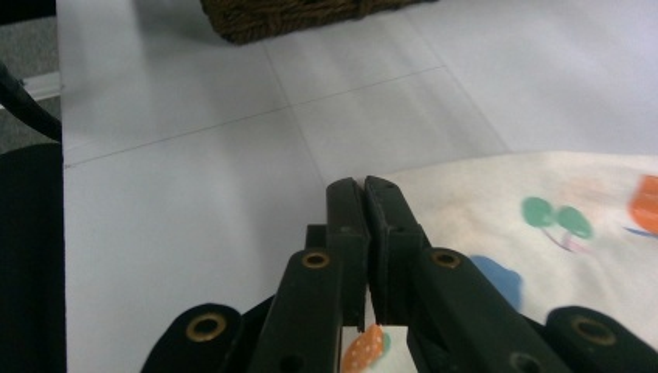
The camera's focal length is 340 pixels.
The spot at column 438, row 305 is at a depth of 6.0 centimeters.
The distance from the camera to the spot at column 81, row 103 is 16.7 centimeters.
The camera sees the spot at column 551, row 268 at a depth of 13.9 centimeters.
The distance between the camera and the spot at column 644, row 201 comes out to 15.5 centimeters.
